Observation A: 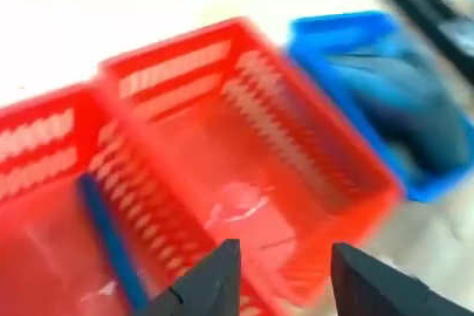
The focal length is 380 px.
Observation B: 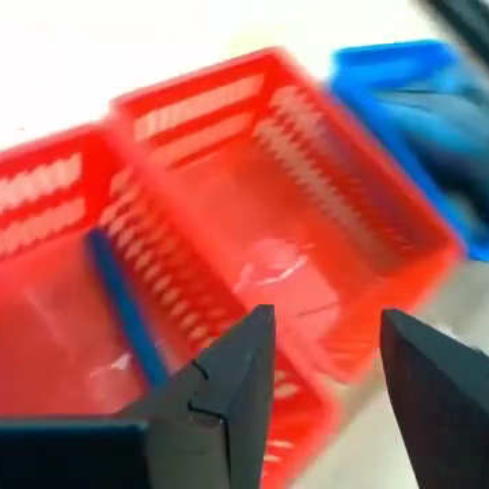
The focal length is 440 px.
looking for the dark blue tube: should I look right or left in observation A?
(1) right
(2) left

2

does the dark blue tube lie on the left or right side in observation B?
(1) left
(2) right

1

